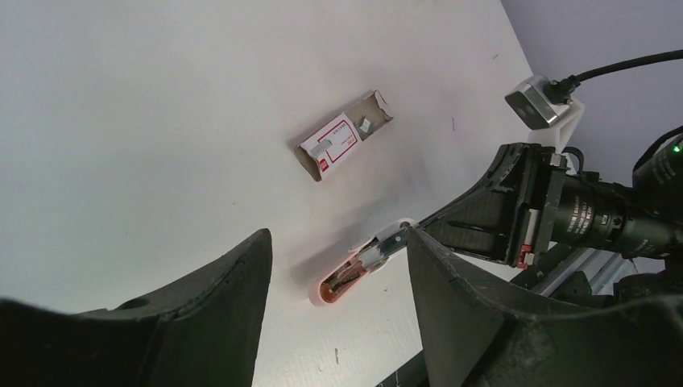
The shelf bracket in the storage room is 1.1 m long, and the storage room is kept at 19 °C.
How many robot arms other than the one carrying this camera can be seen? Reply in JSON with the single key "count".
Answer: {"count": 1}
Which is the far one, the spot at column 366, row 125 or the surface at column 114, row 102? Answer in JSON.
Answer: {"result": "spot at column 366, row 125"}
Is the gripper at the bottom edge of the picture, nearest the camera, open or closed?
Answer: It is open, with a wide gap between its two black fingers.
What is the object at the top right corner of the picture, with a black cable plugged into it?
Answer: a small silver camera
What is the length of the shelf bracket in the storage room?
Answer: 1.1 m
